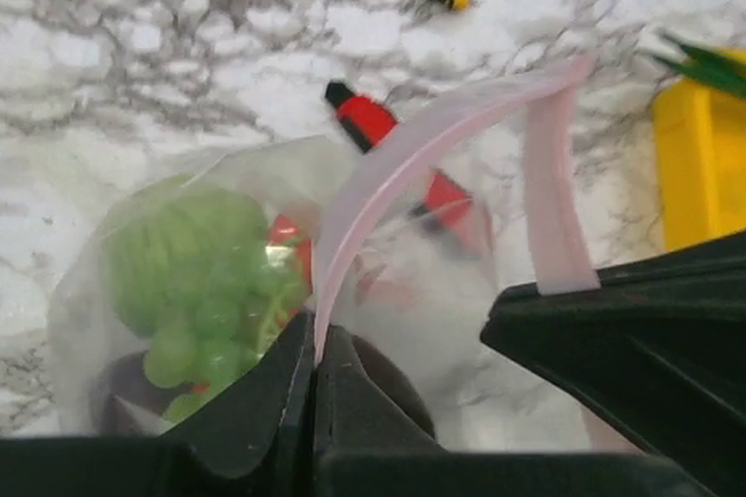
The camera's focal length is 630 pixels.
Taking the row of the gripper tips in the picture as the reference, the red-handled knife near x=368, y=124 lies above it.
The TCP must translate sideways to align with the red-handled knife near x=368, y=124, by 2.4 cm to the right.
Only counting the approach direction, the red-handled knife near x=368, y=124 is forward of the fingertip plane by 26.7 cm.
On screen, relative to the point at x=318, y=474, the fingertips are higher.
